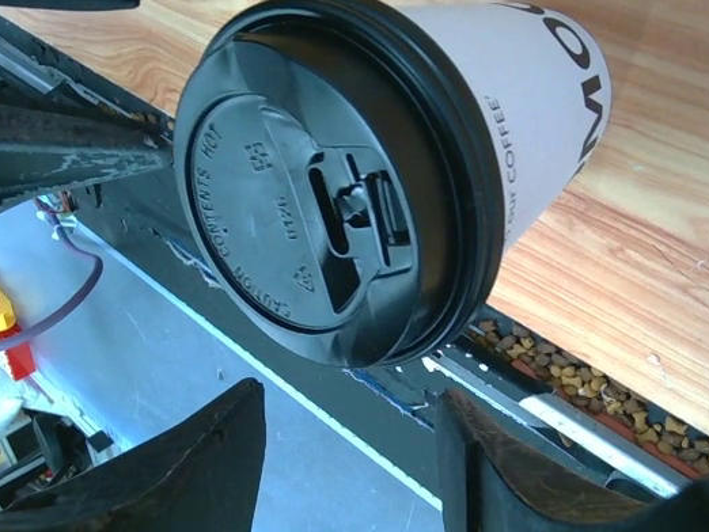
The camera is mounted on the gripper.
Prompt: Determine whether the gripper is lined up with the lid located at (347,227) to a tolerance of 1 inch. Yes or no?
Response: no

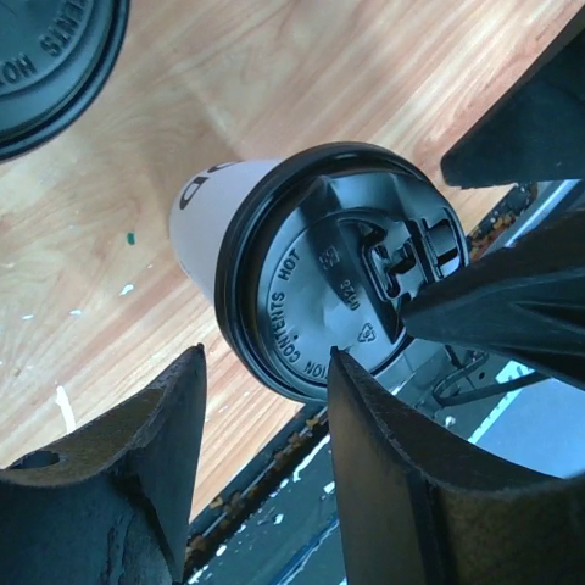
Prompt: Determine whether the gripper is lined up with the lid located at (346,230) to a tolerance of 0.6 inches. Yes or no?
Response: no

